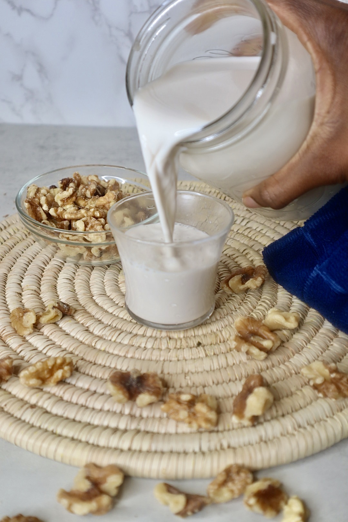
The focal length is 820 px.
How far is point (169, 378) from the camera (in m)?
0.46
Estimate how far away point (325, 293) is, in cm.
49.1
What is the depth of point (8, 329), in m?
0.49
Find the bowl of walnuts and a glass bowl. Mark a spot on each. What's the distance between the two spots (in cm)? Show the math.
Bowl of walnuts: pixel (77, 210), depth ≈ 57.1 cm
Glass bowl: pixel (74, 238), depth ≈ 53.7 cm
Difference in the image plane ≈ 2.1 cm
Depth difference = 57.1 − 53.7 = 3.4 cm
Total distance = √(difference in the image plane² + depth difference²) = √(2.1² + 3.4²) = 4.0 cm
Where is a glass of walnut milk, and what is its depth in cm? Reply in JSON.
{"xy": [173, 262], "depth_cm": 47.1}
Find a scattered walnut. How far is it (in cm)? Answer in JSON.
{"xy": [135, 387], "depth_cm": 44.7}
